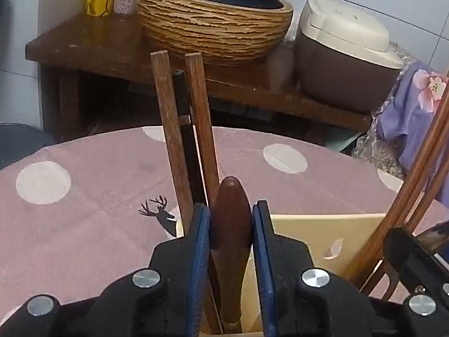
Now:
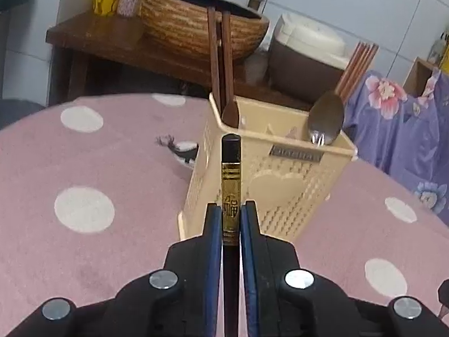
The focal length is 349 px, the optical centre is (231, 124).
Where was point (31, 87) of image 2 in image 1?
[23, 108]
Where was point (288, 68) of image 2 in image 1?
[319, 69]
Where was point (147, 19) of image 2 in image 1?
[143, 19]
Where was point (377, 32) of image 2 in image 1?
[417, 12]
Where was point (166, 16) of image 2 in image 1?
[163, 14]
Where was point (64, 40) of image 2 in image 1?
[46, 56]
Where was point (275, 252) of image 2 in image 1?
on the gripper
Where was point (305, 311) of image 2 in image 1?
on the gripper
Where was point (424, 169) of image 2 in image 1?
out of view
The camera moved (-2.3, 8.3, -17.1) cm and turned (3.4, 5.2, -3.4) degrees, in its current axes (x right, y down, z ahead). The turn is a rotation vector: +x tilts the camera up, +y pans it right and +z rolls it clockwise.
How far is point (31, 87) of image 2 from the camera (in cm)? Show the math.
Match in image 1: (23, 108)
Lens distortion: too large to triangulate
Depth by eye ≈ 94.4 cm
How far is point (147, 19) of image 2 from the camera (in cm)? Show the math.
Match in image 1: (143, 19)
Lens distortion: too large to triangulate
Depth by eye ≈ 91.3 cm
